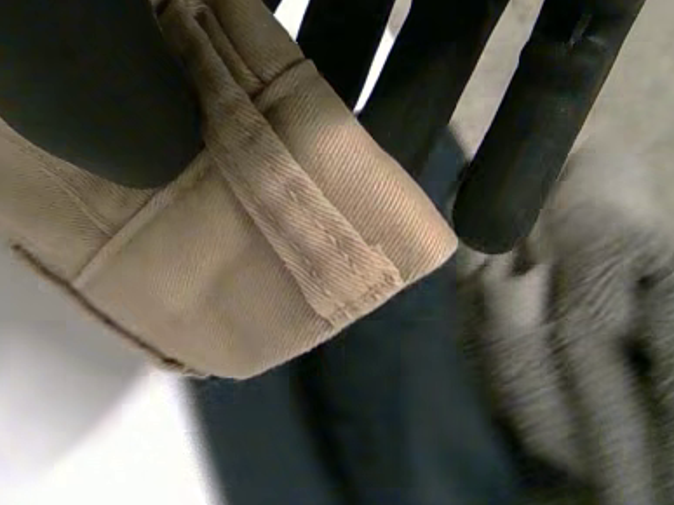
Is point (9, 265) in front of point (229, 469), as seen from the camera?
Yes.

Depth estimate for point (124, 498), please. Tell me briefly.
Point (124, 498) sits about 21.9 centimetres away.

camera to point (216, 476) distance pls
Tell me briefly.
Roughly 25.2 centimetres from the viewpoint.

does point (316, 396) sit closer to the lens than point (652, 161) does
Yes.

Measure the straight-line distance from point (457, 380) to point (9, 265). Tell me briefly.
Roughly 14.7 centimetres.

